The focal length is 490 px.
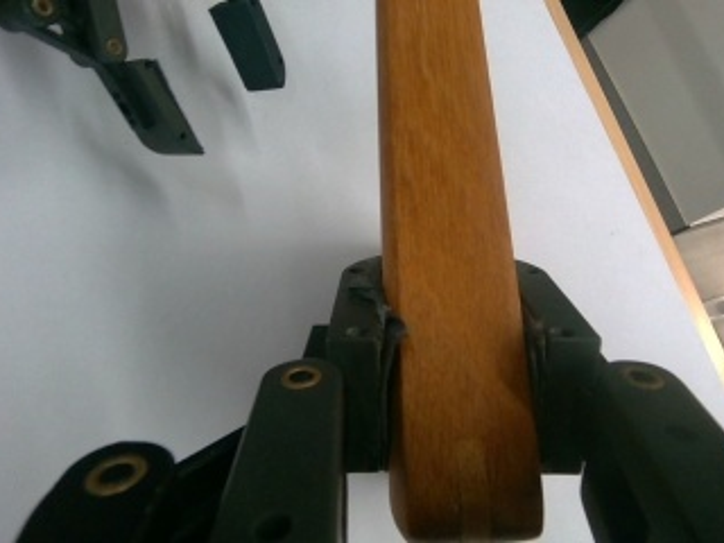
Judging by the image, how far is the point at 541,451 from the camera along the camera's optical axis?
0.080 meters

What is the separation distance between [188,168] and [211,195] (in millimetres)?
16

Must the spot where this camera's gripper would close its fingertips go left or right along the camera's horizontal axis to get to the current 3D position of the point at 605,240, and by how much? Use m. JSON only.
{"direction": "right", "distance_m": 0.162}

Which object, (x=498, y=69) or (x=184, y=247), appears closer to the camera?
(x=184, y=247)

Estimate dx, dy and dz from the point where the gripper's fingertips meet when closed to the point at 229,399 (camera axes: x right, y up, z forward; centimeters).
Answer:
(-7.2, -4.5, 9.7)

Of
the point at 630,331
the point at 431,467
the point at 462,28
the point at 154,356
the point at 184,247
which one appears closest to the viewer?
the point at 431,467

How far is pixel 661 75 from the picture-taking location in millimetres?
1428

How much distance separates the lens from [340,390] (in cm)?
7.1

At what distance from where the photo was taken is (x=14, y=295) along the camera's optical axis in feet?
0.625

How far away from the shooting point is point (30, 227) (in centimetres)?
20.1

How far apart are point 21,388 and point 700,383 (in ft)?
1.300

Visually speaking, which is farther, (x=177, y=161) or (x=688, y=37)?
(x=688, y=37)

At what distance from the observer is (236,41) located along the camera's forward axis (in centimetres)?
22.4

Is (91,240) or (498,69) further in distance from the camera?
(498,69)

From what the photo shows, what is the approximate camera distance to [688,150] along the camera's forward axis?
1404 mm

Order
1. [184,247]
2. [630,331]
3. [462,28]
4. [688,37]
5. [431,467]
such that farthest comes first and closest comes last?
[688,37], [630,331], [184,247], [462,28], [431,467]

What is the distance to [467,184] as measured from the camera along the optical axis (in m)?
0.093

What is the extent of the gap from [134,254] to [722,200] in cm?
163.7

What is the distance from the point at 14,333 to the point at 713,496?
0.213 m

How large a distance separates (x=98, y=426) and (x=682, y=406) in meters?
0.190

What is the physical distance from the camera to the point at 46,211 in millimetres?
205

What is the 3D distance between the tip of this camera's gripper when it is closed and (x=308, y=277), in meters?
0.139

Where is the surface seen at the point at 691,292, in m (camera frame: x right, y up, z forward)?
(0.281, -0.018, 0.397)

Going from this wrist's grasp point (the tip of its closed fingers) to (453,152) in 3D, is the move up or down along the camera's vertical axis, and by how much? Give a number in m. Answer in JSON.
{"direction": "up", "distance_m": 0.032}

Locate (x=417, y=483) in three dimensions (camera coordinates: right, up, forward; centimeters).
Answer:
(0.9, -3.3, 7.6)

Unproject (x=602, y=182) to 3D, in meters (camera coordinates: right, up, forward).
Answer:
(0.191, 0.071, 0.374)

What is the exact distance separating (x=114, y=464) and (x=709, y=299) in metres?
1.742
